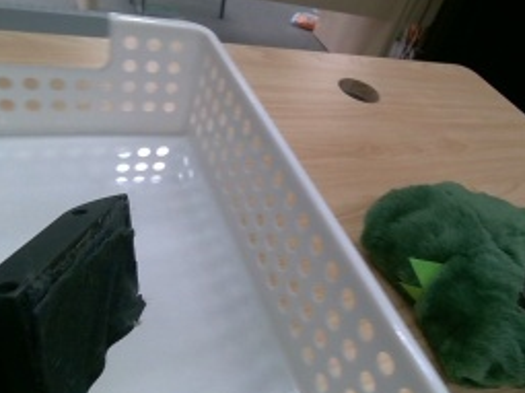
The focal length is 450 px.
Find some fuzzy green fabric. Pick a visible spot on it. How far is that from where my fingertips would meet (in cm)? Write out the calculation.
Where the fingertips would meet: at (326, 235), depth ≈ 11.2 cm
Fuzzy green fabric: at (441, 225), depth ≈ 27.6 cm
Ahead = object depth - fingertip depth = 27.6 - 11.2 = 16.4 cm
Right of the fingertips ≈ 8.7 cm
Down from the fingertips ≈ 0.3 cm
Total distance = √(ahead² + right² + down²) = √(16.4² + 8.7² + 0.3²) = 18.6 cm
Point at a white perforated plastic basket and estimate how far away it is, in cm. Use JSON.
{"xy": [268, 365], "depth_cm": 22.8}
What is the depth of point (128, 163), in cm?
30.4
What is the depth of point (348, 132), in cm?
42.4
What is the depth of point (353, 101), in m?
0.474
